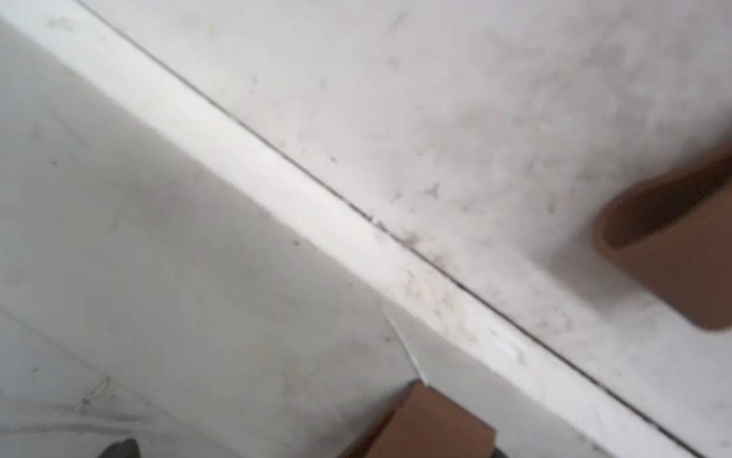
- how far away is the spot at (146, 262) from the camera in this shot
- 8.0cm.
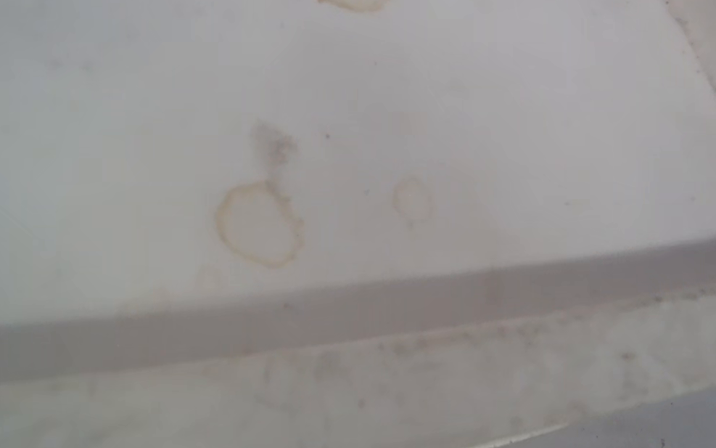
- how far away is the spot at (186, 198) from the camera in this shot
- 7.6cm.
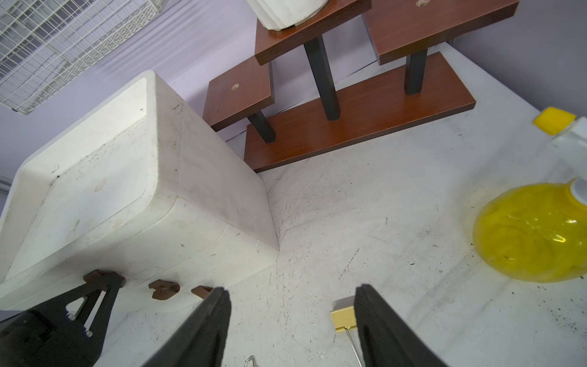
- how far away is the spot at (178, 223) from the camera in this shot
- 22.2cm.
